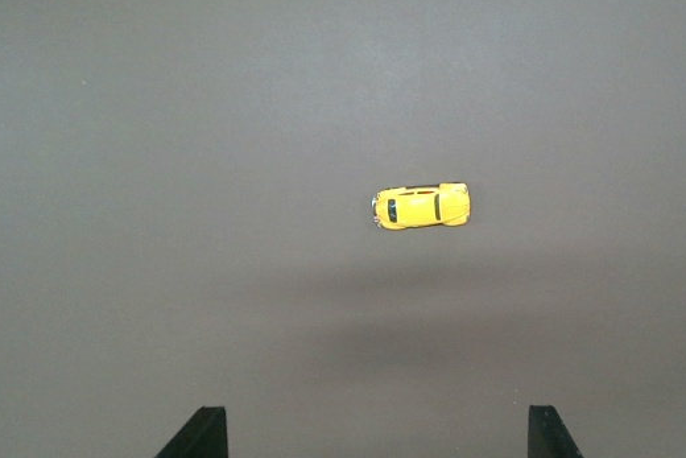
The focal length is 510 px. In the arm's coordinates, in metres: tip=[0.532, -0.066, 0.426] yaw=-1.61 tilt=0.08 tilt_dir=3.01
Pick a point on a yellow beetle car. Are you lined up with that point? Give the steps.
Yellow beetle car: pixel (421, 206)
Where the gripper would land: (405, 216)
Gap right in the picture ≈ 0.019 m
Gap up in the picture ≈ 0.010 m
Picture right, in the arm's axes = (cos(yaw), sin(yaw)) = (cos(-1.61), sin(-1.61)) = (-0.039, -0.999)
Picture up, in the arm's axes = (-sin(yaw), cos(yaw)) = (0.999, -0.039)
Move = gap right × picture right + gap up × picture up = 0.019 × (-0.039, -0.999) + 0.010 × (0.999, -0.039) = (0.009, -0.019) m
Target = tip + move = (0.532, -0.066) + (0.009, -0.019) = (0.541, -0.085) m
Length of the move = √(0.009² + (-0.019)²) = 0.021 m
Lined up (within 0.02 m)? 0.021 ≥ 0.02, so no
